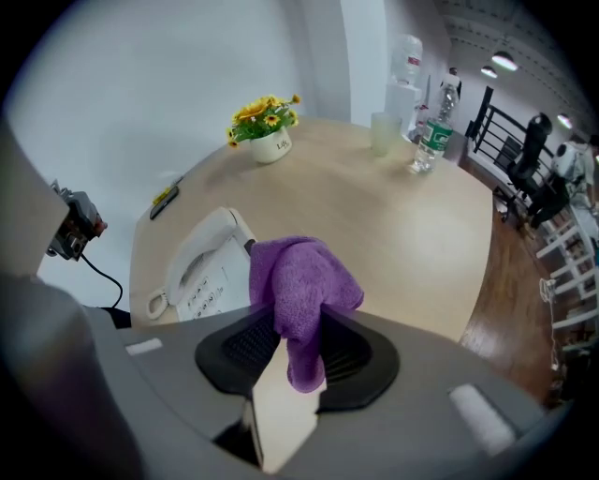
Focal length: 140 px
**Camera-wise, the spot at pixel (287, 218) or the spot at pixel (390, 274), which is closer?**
The spot at pixel (390, 274)

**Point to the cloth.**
(298, 290)

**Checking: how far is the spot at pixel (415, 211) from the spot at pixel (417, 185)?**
8.4 centimetres

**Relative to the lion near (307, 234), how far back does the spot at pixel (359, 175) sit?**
Lion not visible

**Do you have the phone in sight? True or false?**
True

